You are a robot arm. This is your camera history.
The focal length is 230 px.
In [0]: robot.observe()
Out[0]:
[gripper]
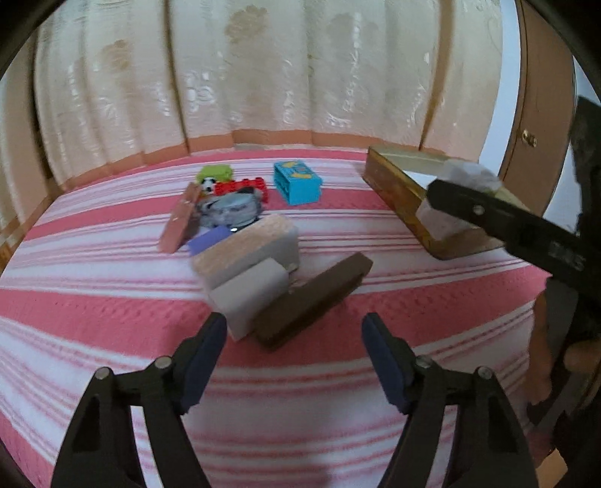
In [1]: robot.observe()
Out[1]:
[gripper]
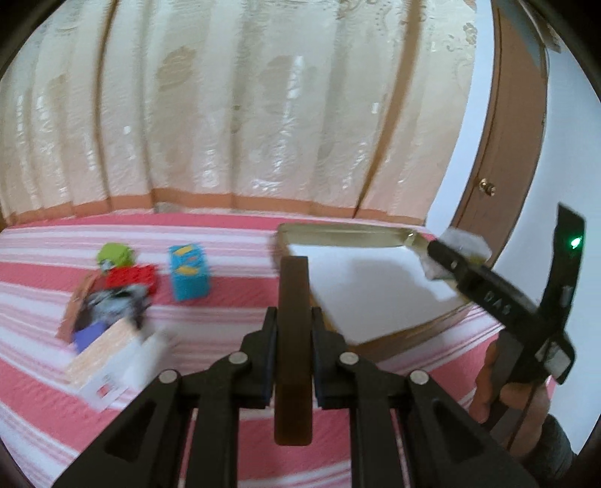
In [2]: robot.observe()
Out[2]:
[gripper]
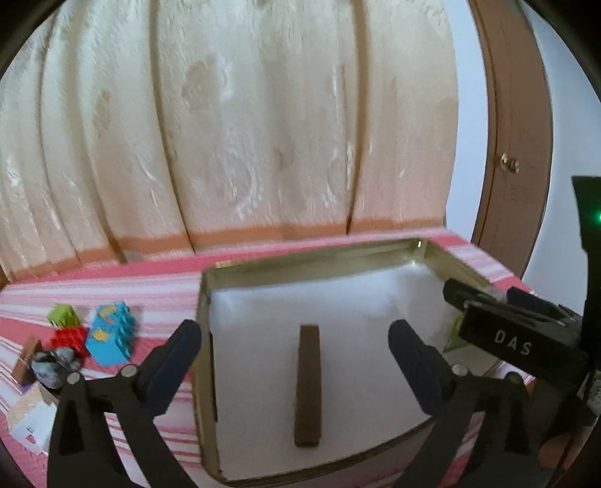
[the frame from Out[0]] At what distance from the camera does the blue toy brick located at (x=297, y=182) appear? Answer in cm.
24.6 cm
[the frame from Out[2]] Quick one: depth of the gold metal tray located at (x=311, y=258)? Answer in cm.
25.9 cm
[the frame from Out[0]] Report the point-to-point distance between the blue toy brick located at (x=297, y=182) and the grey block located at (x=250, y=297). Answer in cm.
16.1 cm
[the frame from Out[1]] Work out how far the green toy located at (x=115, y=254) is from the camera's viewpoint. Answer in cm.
21.7 cm
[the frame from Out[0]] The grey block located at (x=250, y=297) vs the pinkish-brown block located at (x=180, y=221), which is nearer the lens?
The grey block
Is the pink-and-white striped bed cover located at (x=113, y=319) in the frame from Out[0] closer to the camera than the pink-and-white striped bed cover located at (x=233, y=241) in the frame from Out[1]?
Yes
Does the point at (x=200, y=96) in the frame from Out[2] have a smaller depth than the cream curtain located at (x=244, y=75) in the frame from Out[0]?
Yes
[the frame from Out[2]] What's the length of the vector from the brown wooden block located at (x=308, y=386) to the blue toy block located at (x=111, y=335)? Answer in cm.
18.3 cm
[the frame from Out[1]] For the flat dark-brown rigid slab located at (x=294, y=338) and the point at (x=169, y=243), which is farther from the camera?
The point at (x=169, y=243)
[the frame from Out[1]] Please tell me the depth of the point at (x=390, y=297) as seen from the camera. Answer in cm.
29.8 cm
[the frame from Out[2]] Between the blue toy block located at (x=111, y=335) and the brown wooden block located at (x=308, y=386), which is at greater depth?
The blue toy block
